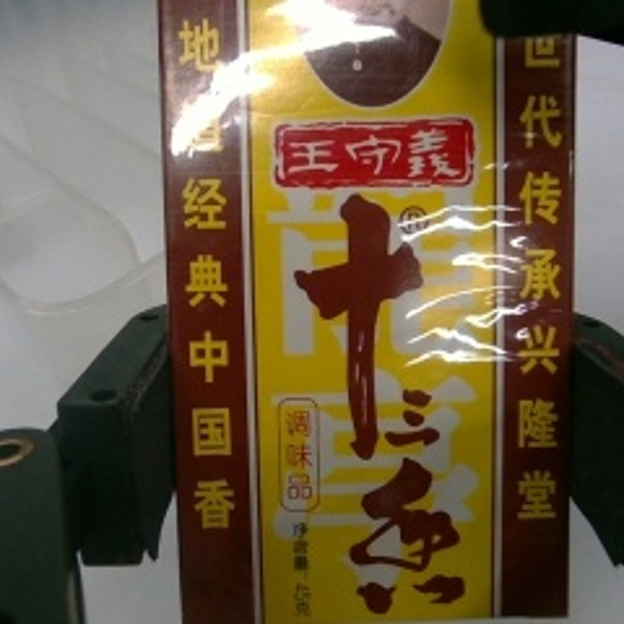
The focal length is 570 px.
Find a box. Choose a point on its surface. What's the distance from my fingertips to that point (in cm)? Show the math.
Where the fingertips would meet: at (355, 349), depth: about 11.4 cm
Box: at (370, 126), depth: about 7.3 cm
Forward = object depth - fingertip depth = 7.3 - 11.4 = -4.1 cm
Right of the fingertips: about -0.1 cm
Down from the fingertips: about -3.2 cm
Straight-line distance = sqrt(forward^2 + right^2 + down^2) = sqrt((-4.1)^2 + (-0.1)^2 + (-3.2)^2) = 5.2 cm
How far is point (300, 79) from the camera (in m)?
0.073
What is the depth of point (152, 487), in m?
0.070
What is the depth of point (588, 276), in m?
0.243
